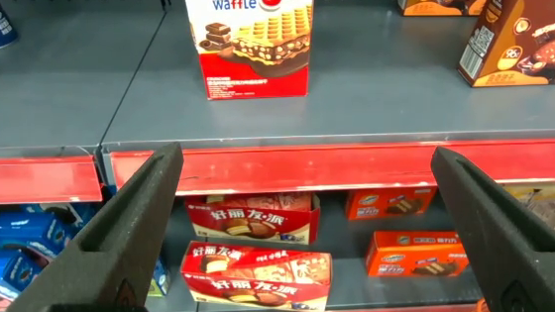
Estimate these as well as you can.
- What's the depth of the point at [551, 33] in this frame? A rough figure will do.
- 0.28 m
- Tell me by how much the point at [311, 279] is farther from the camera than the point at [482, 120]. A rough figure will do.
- 0.20 m
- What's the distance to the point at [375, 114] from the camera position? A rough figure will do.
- 0.28 m
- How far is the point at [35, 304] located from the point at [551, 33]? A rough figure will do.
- 0.39 m
